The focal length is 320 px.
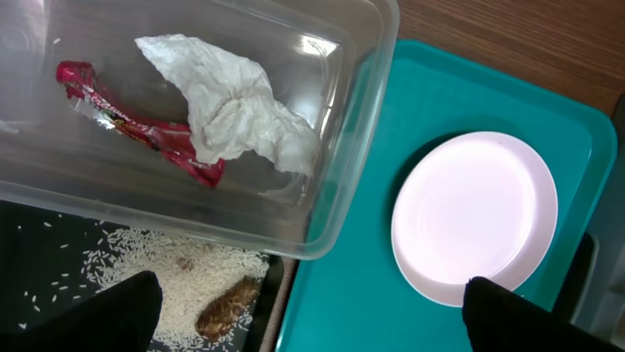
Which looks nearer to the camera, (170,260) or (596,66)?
(170,260)

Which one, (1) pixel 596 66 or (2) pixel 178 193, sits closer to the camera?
(2) pixel 178 193

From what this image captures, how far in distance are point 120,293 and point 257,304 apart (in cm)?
27.2

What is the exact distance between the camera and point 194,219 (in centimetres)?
29.2

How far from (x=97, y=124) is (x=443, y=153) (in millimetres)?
328

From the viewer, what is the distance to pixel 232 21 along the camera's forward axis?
0.281m

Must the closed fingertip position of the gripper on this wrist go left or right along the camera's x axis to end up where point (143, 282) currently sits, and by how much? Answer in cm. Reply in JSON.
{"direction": "left", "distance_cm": 4.6}

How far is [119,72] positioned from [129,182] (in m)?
0.097

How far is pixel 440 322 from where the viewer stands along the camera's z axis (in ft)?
1.192

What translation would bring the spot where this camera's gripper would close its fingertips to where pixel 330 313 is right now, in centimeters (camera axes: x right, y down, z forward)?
(2.0, 11.4, 24.6)

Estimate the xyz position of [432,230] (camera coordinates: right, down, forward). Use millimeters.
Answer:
(127, 57, 339)

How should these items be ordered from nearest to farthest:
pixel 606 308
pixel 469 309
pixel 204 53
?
1. pixel 469 309
2. pixel 204 53
3. pixel 606 308

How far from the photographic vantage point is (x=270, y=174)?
0.305 m

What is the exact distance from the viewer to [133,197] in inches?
11.38

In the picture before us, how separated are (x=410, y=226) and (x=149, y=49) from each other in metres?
0.291

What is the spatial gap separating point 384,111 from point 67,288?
0.347 m

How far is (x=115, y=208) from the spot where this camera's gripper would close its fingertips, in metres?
0.165

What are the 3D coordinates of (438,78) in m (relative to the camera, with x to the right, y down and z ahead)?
(0.127, -0.099, 0.318)

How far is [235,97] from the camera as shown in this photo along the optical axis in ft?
0.867

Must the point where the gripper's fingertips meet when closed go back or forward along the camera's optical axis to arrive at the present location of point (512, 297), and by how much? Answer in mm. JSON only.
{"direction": "back", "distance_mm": 18}

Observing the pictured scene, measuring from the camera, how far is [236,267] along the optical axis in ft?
1.036

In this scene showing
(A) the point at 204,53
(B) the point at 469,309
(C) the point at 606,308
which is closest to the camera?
(B) the point at 469,309

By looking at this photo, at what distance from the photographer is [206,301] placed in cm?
31.1

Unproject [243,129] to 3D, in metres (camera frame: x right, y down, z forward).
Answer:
(-0.059, -0.040, 0.269)

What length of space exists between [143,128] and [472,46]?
31.9 centimetres

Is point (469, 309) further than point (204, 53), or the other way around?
point (204, 53)

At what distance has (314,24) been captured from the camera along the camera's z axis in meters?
0.288
